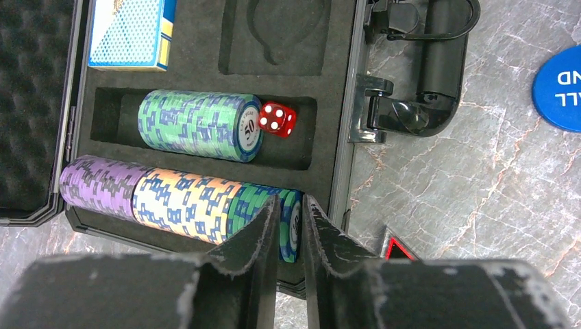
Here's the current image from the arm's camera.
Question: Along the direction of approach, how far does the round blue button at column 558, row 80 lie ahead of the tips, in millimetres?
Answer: 60 millimetres.

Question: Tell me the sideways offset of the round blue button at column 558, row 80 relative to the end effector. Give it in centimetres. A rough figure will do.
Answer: 15 centimetres right.

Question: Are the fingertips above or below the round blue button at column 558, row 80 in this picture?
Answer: Below.

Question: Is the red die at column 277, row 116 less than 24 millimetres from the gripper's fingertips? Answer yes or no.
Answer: No.

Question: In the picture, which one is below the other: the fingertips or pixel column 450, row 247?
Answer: Pixel column 450, row 247.

